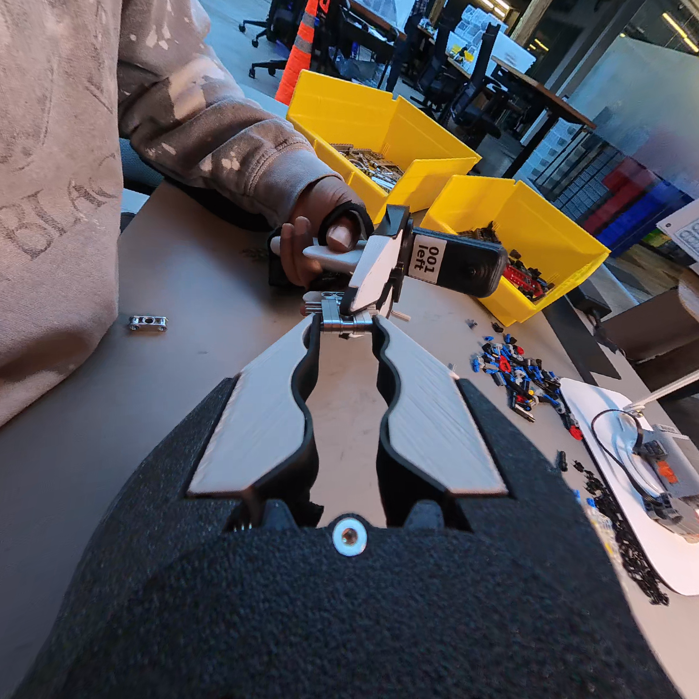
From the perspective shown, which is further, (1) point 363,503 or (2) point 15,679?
(1) point 363,503

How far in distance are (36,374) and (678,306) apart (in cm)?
257.5

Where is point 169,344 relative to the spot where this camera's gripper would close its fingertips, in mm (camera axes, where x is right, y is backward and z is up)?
(-130, -59, -11)

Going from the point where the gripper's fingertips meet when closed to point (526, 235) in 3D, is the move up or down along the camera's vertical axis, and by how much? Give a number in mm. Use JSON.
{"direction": "up", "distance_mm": 214}

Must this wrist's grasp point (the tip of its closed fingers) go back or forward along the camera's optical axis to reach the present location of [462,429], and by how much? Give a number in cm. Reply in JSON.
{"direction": "back", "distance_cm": 7.5}

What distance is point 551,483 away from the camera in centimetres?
6.5

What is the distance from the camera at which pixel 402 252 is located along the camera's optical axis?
0.23 metres

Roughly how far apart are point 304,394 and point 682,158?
5.44m

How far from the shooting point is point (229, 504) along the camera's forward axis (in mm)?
60

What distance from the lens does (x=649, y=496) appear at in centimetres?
29.9

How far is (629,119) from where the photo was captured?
384.1 cm

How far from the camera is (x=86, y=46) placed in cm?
16.5

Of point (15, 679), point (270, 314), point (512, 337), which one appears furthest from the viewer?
point (512, 337)

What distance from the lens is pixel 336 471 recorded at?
8.14 inches

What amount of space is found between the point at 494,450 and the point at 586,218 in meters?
5.77

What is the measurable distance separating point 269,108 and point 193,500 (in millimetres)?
734

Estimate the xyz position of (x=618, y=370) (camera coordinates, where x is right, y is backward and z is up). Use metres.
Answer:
(0.451, -0.491, -0.036)

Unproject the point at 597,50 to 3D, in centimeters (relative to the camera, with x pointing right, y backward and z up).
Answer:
(368.9, -435.5, 444.1)

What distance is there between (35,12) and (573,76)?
7098 millimetres

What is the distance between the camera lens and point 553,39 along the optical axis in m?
4.88

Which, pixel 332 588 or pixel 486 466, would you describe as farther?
pixel 486 466

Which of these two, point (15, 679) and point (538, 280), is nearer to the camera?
point (15, 679)

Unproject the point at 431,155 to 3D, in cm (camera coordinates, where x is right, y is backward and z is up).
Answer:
(16.4, -58.5, 38.6)

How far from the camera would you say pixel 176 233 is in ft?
0.90

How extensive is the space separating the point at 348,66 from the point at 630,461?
2850 mm

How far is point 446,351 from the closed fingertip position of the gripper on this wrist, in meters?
0.22

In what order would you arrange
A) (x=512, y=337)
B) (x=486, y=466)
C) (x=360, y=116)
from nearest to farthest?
(x=486, y=466)
(x=512, y=337)
(x=360, y=116)
